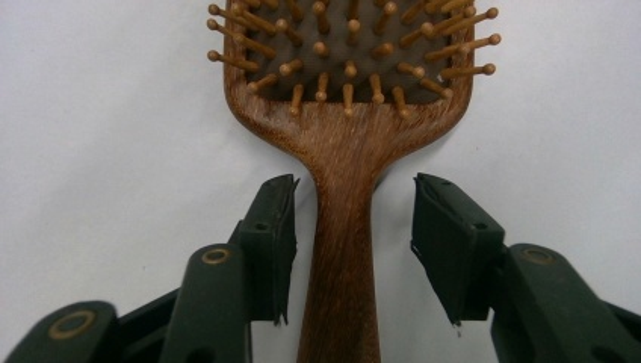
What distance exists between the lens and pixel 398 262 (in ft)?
0.38

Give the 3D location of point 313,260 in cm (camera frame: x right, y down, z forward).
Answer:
(-0.2, 2.5, 10.2)

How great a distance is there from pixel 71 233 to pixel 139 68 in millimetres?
66

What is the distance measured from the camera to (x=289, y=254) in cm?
8.6

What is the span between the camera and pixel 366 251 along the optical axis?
0.337 feet

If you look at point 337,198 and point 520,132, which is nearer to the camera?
point 337,198

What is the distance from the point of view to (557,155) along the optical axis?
0.12 meters

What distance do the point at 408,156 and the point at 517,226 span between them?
0.150ft

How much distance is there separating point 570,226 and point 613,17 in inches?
3.16

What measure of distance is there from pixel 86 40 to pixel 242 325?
133 millimetres

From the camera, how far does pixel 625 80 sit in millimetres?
120

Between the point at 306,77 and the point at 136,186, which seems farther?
the point at 136,186

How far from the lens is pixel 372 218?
0.12m

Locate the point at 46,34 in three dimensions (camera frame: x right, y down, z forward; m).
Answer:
(-0.106, -0.057, 0.126)

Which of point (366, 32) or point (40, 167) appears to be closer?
point (366, 32)

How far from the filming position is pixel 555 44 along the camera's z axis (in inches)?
4.80

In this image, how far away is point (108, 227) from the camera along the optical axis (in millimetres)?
119

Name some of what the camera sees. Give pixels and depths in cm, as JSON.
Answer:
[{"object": "brush handle", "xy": [343, 250], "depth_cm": 10.1}]
